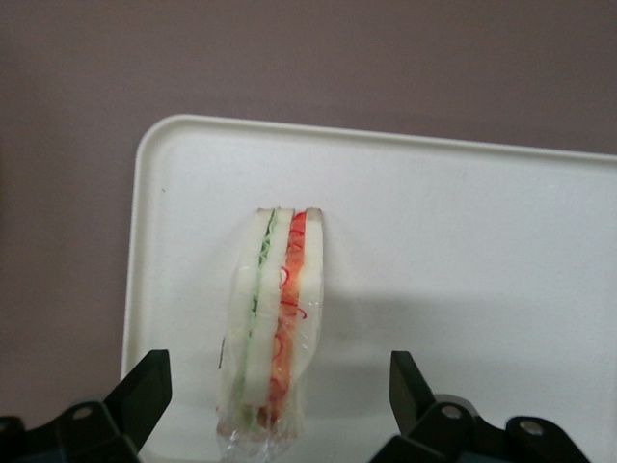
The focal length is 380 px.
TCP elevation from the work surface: 11.0 centimetres
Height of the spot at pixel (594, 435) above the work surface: 0.0 centimetres
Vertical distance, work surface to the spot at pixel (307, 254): 4.6 centimetres
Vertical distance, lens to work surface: 27.2 centimetres
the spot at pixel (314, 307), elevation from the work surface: 7.0 centimetres
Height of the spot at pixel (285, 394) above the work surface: 8.3 centimetres
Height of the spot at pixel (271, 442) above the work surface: 8.4 centimetres
